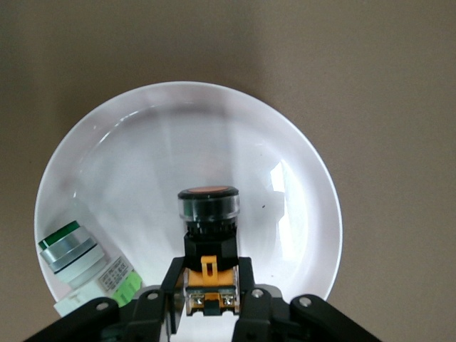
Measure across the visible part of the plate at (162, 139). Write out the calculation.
Physical span ≈ 17.2 cm
Opposite edges: (46, 169), (337, 202)
Span in the image = √((337 − 46)² + (202 − 169)²) = 293 px
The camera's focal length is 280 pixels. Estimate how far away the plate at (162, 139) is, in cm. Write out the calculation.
Distance from the camera = focal length × physical span / span in the image = 280 × 17.2 / 293 = 16.4 cm
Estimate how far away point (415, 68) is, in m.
0.17
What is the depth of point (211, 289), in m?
0.15
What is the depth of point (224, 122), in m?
0.17
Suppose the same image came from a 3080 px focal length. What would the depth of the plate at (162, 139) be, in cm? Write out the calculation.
Distance from the camera = focal length × physical span / span in the image = 3080 × 17.2 / 293 = 180.8 cm
